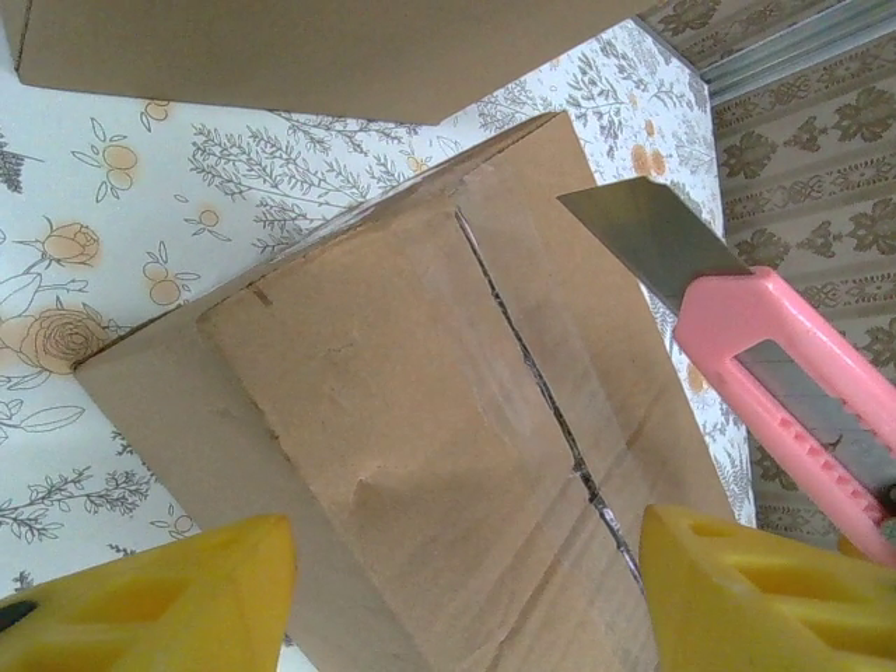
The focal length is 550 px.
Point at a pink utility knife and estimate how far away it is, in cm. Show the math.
Position in the image: (814, 402)
Edges: (717, 390), (811, 307)
Size in the image = √((811 − 717)² + (390 − 307)²) = 125 px
Real size ≈ 2.4 cm
Depth = focal length × real size ÷ size in the image = 550 × 2.4 ÷ 125 = 10.6 cm
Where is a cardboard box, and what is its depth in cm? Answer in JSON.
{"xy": [389, 388], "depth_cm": 11.9}
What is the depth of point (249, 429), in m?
0.109
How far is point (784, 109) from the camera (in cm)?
73.2
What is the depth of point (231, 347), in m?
0.097
